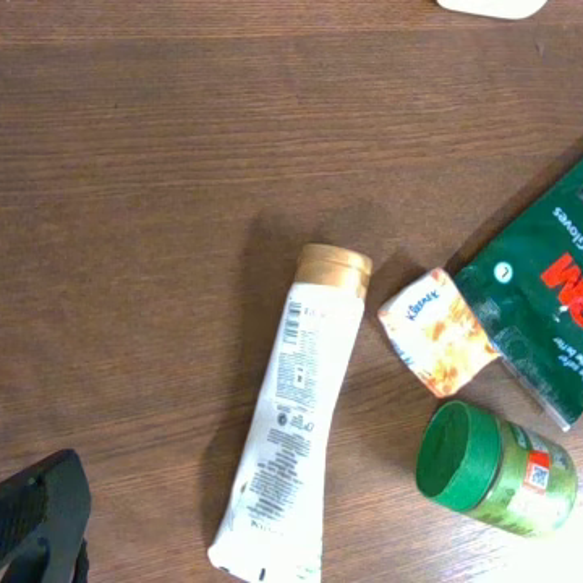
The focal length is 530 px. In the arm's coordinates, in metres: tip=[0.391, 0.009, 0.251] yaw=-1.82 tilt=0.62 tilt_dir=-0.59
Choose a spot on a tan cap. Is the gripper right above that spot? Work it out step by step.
Tan cap: at (332, 266)
Where the gripper would land: (257, 389)
Error right in the picture ≈ 0.040 m
Error up in the picture ≈ 0.076 m
Picture right, in the arm's axes = (cos(yaw), sin(yaw)) = (cos(-1.82), sin(-1.82)) = (-0.247, -0.969)
Picture up, in the arm's axes = (-sin(yaw), cos(yaw)) = (0.969, -0.247)
Move = error right · picture right + error up · picture up = 0.040 · (-0.247, -0.969) + 0.076 · (0.969, -0.247) = (0.064, -0.058) m
New position = tip + move = (0.391, 0.009) + (0.064, -0.058) = (0.455, -0.049) m
Distance to move = √(0.064² + (-0.058)²) = 0.086 m
Lined up (within 0.02 m)? 0.086 ≥ 0.02, so no
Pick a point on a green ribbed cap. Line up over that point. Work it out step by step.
Green ribbed cap: at (457, 460)
Where the gripper would land: (257, 389)
Error right in the picture ≈ 0.116 m
Error up in the picture ≈ -0.040 m
Picture right, in the arm's axes = (cos(yaw), sin(yaw)) = (cos(-1.82), sin(-1.82)) = (-0.247, -0.969)
Picture up, in the arm's axes = (-sin(yaw), cos(yaw)) = (0.969, -0.247)
Move = error right · picture right + error up · picture up = 0.116 · (-0.247, -0.969) + (-0.040) · (0.969, -0.247) = (-0.067, -0.103) m
New position = tip + move = (0.391, 0.009) + (-0.067, -0.103) = (0.324, -0.094) m
Distance to move = √((-0.067)² + (-0.103)²) = 0.123 m
Lined up before moving (within 0.02 m)? 0.123 ≥ 0.02, so no
